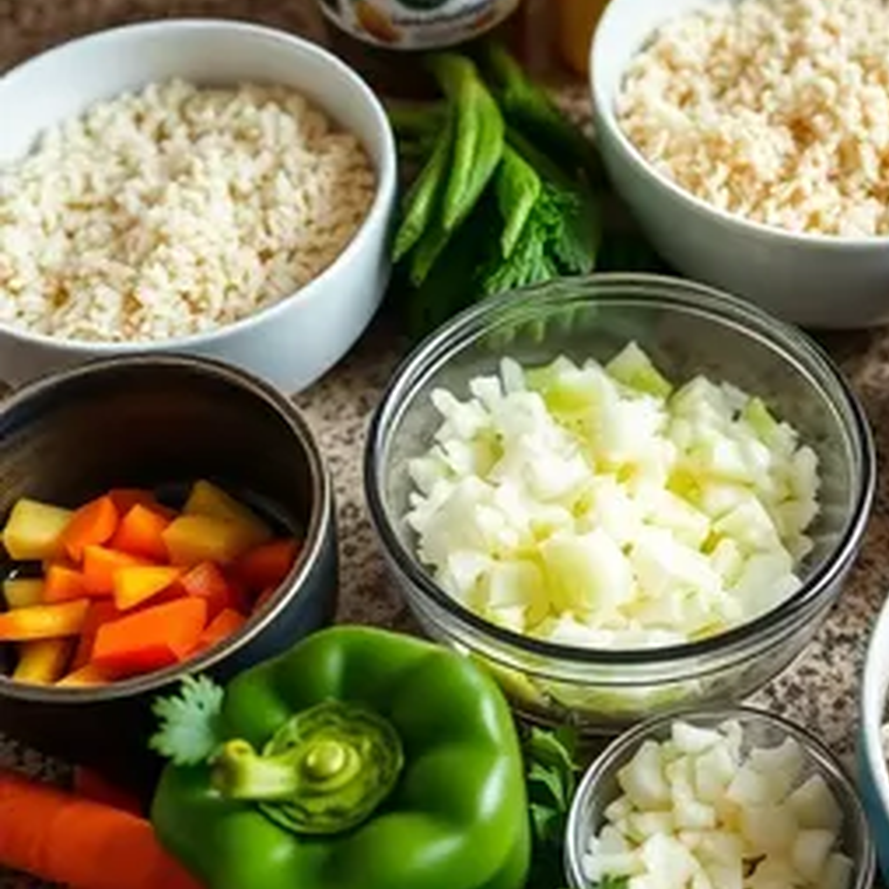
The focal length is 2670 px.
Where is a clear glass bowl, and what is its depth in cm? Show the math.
Pixel: (680, 355)
Endpoints: (369, 432), (862, 530)
Apparent size = sqrt((862 - 369)^2 + (530 - 432)^2) = 503 px
True size: about 15.6 cm
Distance = focal length * true size / apparent size = 2670 * 15.6 / 503 = 82.8 cm
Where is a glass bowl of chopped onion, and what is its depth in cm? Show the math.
Pixel: (621, 495)
Endpoints: (365, 477), (869, 509)
Apparent size = sqrt((869 - 365)^2 + (509 - 477)^2) = 505 px
True size: about 15.3 cm
Distance = focal length * true size / apparent size = 2670 * 15.3 / 505 = 80.9 cm
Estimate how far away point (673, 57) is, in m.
0.904
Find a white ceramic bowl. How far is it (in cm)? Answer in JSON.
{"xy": [820, 257], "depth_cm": 83.7}
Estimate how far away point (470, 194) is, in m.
0.853
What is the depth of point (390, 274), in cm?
87.3
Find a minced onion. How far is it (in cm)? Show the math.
Pixel: (614, 502)
Endpoints: (414, 488), (813, 516)
Apparent size = sqrt((813 - 414)^2 + (516 - 488)^2) = 400 px
True size: about 12.0 cm
Distance = focal length * true size / apparent size = 2670 * 12.0 / 400 = 80.1 cm
